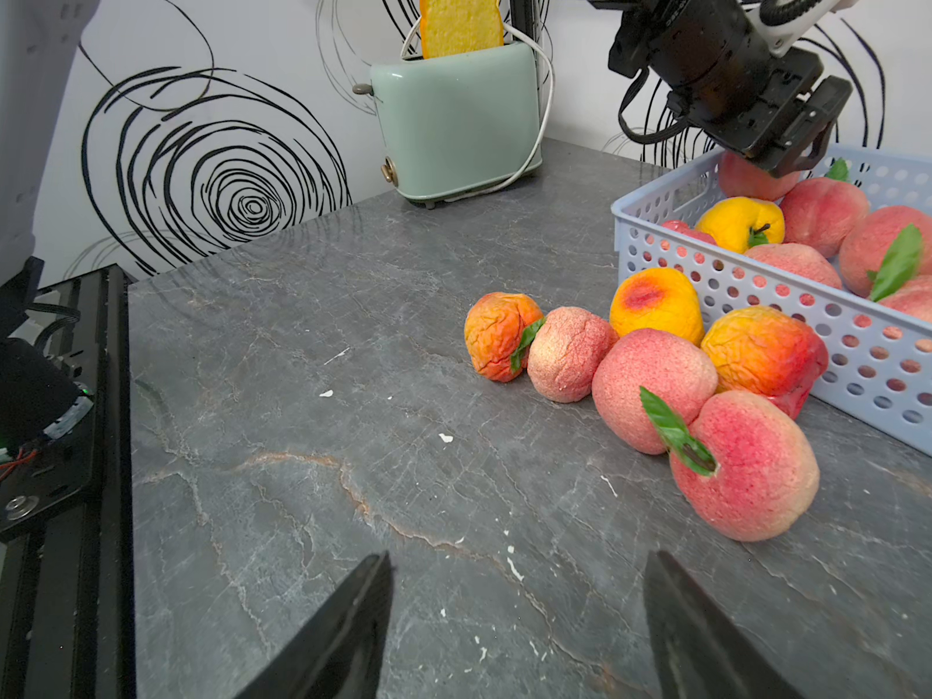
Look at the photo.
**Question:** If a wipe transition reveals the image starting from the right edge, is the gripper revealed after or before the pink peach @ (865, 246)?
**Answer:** After

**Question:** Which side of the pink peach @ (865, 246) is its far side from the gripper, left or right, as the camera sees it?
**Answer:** Right

